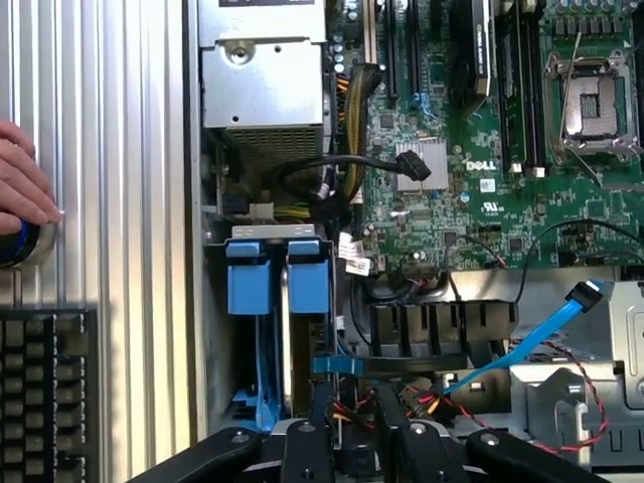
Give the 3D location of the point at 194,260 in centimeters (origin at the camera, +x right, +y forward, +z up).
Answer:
(-6.4, 20.0, -0.7)

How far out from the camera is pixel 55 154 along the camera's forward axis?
379 millimetres

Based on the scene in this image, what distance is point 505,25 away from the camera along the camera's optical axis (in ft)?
1.120

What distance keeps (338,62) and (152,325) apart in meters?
0.297

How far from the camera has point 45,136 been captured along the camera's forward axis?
38.0 centimetres

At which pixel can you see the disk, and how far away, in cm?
(307, 343), 21.8 cm

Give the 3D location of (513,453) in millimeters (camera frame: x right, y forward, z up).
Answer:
(42, 86, -46)

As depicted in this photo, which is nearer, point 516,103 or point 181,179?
point 516,103

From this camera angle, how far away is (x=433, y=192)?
349 mm

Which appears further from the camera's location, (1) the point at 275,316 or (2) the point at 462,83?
(2) the point at 462,83

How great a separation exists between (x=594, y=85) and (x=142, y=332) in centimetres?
47.7

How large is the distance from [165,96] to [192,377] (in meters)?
0.272

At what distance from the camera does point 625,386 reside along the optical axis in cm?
26.7

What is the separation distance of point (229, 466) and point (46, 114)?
1.388 ft

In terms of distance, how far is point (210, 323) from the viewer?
0.714ft

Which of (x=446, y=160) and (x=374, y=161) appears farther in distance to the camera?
(x=446, y=160)

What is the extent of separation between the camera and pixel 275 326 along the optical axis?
225 millimetres

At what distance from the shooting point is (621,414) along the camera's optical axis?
0.267 m
